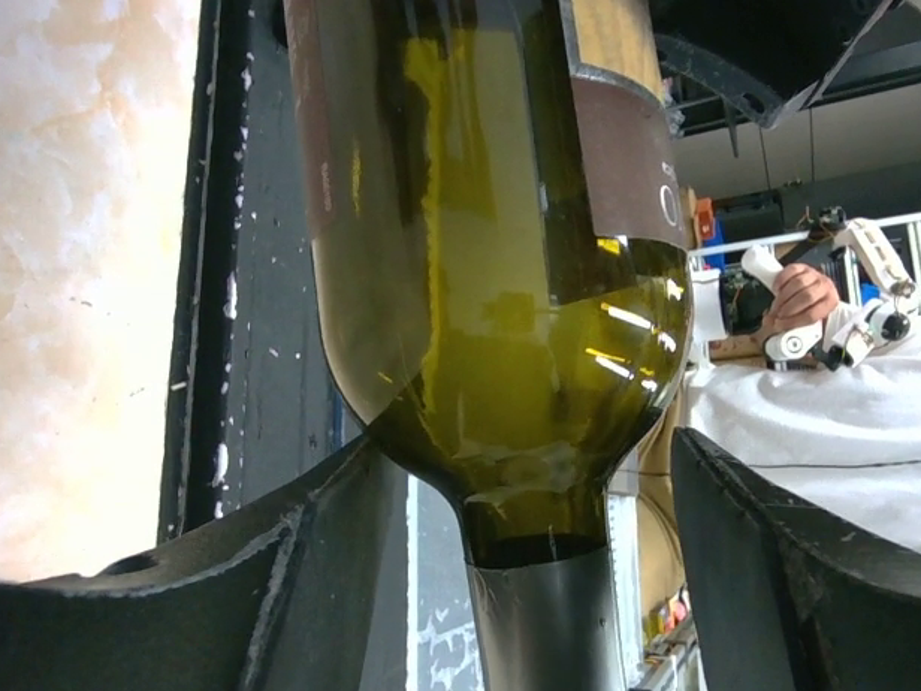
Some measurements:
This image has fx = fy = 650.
From the hand's current position, the brown label at (x=625, y=133) is to the right.
The Euclidean distance from the gripper fingertips to the bottle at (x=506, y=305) is 6.0 cm.
Depth-wise, along the approach, the brown label at (x=625, y=133) lies in front of the fingers by 1.3 cm.
